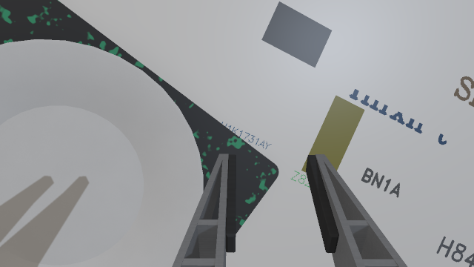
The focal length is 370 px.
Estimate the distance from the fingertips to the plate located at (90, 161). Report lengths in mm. 216 millimetres
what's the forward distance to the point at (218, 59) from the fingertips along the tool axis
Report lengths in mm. 201 millimetres
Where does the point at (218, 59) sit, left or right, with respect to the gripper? Left
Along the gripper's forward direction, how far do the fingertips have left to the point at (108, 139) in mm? 152 millimetres
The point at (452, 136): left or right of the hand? Right
